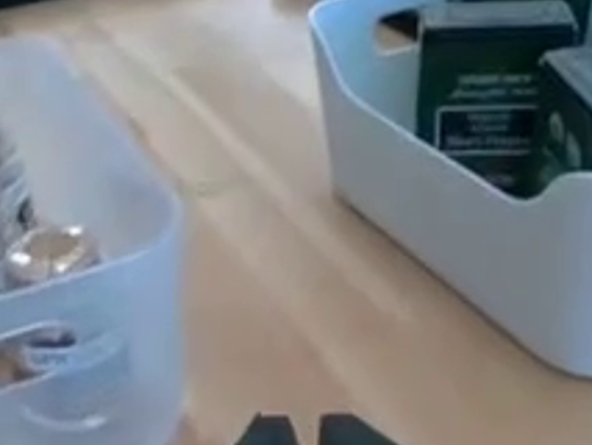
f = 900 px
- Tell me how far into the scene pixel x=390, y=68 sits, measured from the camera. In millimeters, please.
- ~436mm
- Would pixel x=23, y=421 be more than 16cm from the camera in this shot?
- Yes
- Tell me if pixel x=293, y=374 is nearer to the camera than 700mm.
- Yes
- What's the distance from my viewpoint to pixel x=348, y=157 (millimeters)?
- ~397mm
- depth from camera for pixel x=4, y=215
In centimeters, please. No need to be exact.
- ~32cm
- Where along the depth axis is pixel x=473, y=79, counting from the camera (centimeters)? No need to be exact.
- ~38cm
